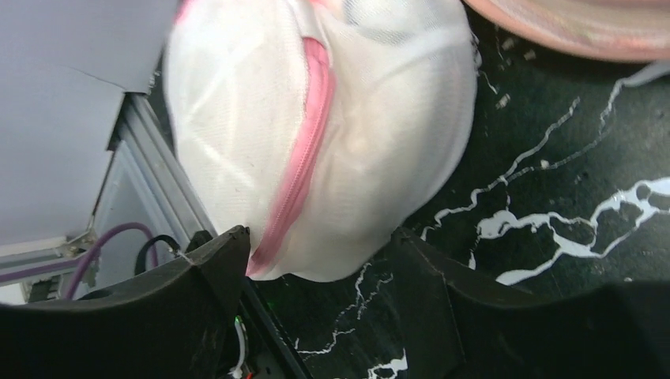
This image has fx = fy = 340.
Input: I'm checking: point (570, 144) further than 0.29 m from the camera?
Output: No
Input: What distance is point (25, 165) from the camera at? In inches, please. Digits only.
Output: 15.6
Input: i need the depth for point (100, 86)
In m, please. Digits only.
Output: 0.380
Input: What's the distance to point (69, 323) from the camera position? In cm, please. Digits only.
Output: 4.8
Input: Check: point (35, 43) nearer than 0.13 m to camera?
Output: No
